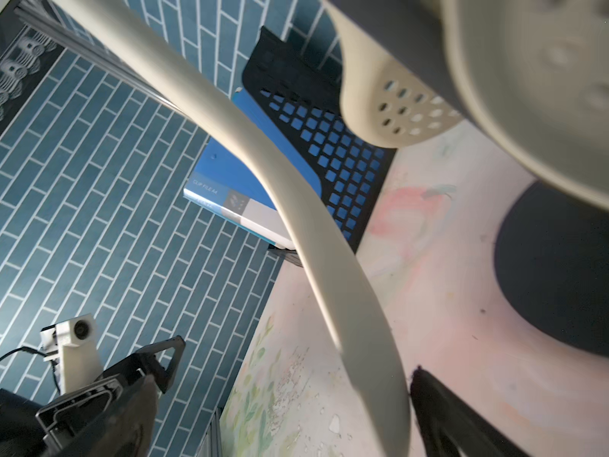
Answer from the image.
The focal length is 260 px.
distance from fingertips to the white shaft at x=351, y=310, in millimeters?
roughly 41mm
